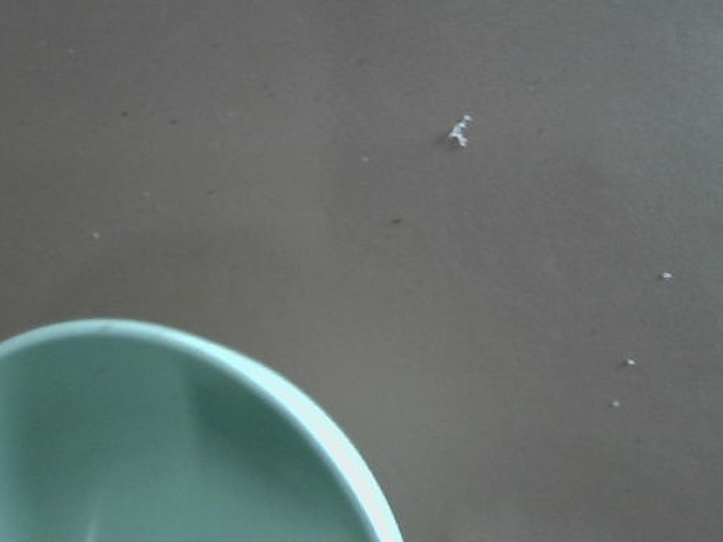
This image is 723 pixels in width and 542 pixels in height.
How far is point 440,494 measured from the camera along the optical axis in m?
0.188

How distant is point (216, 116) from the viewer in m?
0.206

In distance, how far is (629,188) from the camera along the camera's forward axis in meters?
0.182

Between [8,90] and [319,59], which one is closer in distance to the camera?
[319,59]

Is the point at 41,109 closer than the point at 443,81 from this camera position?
No

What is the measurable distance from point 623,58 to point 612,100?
0.012 metres

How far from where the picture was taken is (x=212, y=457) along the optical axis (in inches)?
7.37

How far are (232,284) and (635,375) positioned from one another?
115 mm

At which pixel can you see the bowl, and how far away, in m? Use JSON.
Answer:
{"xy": [127, 482], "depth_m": 0.189}

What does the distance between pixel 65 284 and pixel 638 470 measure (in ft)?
0.579

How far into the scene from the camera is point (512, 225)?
0.615ft

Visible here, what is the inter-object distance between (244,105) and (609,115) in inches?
4.11

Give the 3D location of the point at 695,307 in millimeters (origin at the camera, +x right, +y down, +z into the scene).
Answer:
(87, 9, 178)

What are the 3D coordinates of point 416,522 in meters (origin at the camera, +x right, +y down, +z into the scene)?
(0.015, 0.069, 0.189)

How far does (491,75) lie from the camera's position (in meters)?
0.190

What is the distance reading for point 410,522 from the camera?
0.189 m

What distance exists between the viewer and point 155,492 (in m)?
0.189

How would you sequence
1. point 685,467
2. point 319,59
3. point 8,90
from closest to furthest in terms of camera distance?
point 685,467
point 319,59
point 8,90
